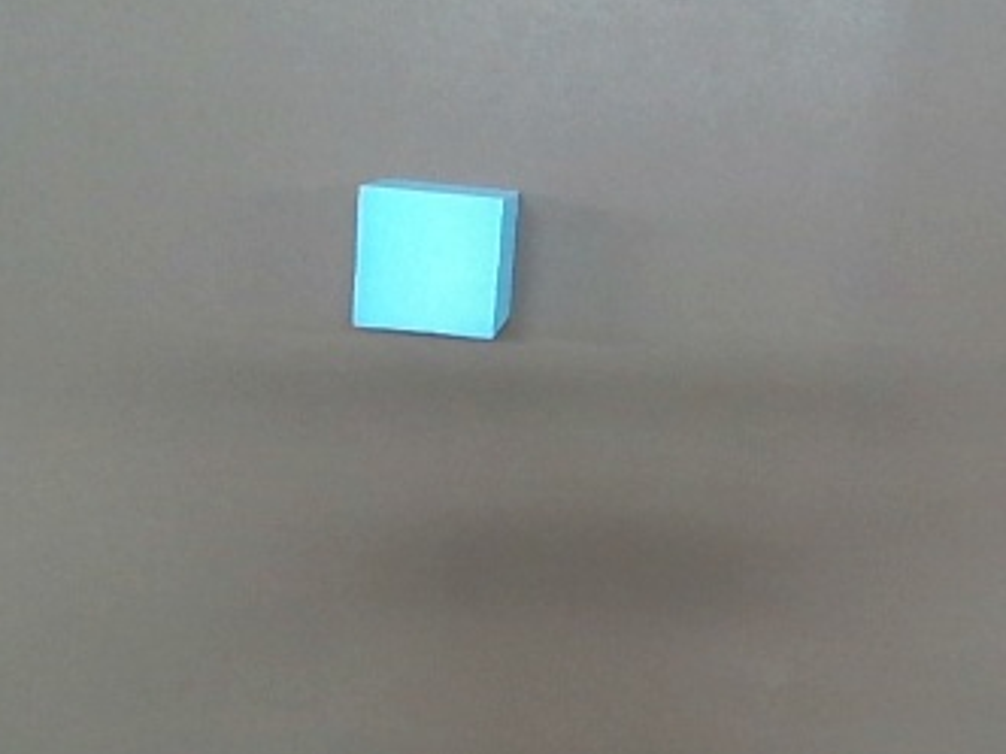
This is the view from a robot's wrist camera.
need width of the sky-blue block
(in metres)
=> around 0.065 m
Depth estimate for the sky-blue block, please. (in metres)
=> around 0.483 m
